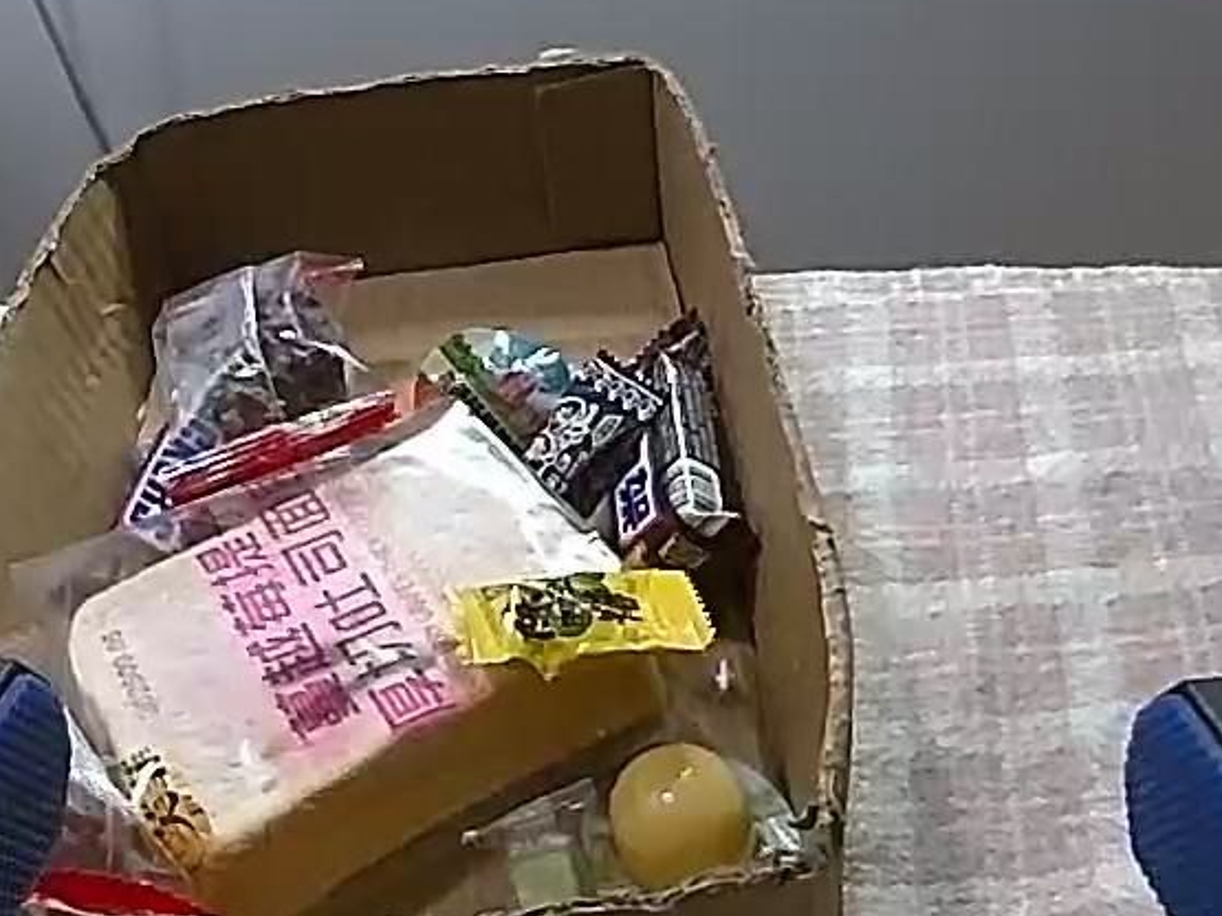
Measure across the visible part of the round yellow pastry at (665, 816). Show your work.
Actual size ≈ 2.5 cm
Opposite edges: (610, 835), (744, 790)
Size in pixels = √((744 - 610)² + (835 - 790)²) = 141 px
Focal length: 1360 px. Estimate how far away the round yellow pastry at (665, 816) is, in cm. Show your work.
Distance from the camera = focal length × actual size / size in pixels = 1360 × 2.5 / 141 = 24.1 cm
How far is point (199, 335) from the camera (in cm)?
30.7
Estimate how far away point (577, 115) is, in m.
0.381
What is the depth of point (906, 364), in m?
0.350
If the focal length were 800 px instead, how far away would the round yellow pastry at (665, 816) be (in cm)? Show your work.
Distance from the camera = focal length × actual size / size in pixels = 800 × 2.5 / 141 = 14.2 cm
